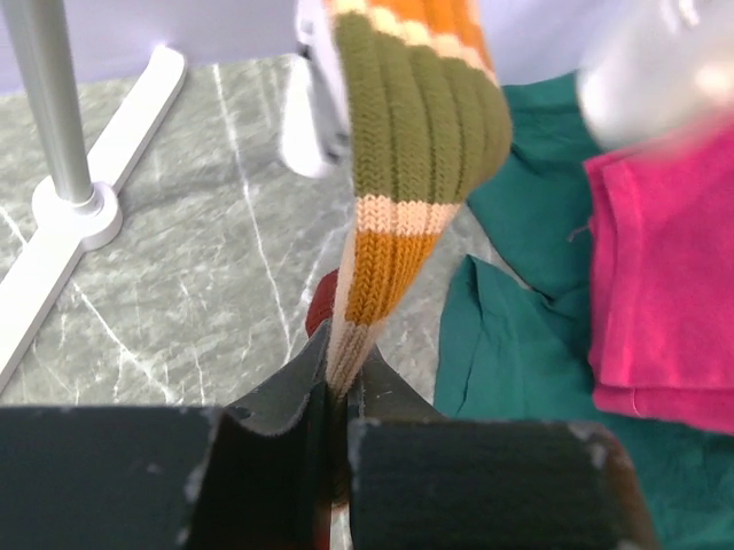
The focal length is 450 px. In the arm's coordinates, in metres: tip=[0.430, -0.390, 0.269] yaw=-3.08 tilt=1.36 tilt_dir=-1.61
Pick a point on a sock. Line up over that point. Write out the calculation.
Sock: at (424, 160)
Spot straight below the gripper: (228, 426)
Offset right in the image: about -0.020 m (as if seen from straight overhead; perspective puts the point's pixel right of the landing spot)
Offset up in the image: about -0.002 m
Image right, in the arm's axes = (cos(yaw), sin(yaw)) = (cos(-3.08), sin(-3.08)) = (-0.998, -0.062)
Image up, in the arm's axes = (-sin(yaw), cos(yaw)) = (0.062, -0.998)
Move = offset right * image right + offset up * image up = -0.020 * (-0.998, -0.062) + (-0.002) * (0.062, -0.998) = (0.020, 0.003) m
New position = tip + move = (0.430, -0.390) + (0.020, 0.003) = (0.450, -0.387) m
Length of the move = sqrt(0.020^2 + 0.003^2) = 0.02022 m
Lined up already (within 0.02 m)? 0.02022 >= 0.02, so no
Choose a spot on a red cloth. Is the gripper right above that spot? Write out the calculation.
Red cloth: at (661, 355)
Spot straight below the gripper: (228, 426)
Offset right in the image: about 0.283 m
Offset up in the image: about 0.048 m
Image right, in the arm's axes = (cos(yaw), sin(yaw)) = (cos(-3.08), sin(-3.08)) = (-0.998, -0.062)
Image up, in the arm's axes = (-sin(yaw), cos(yaw)) = (0.062, -0.998)
Move = offset right * image right + offset up * image up = 0.283 * (-0.998, -0.062) + 0.048 * (0.062, -0.998) = (-0.279, -0.065) m
New position = tip + move = (0.430, -0.390) + (-0.279, -0.065) = (0.151, -0.455) m
Length of the move = sqrt((-0.279)^2 + (-0.065)^2) = 0.286 m
Lined up (within 0.02 m)? 0.286 >= 0.02, so no
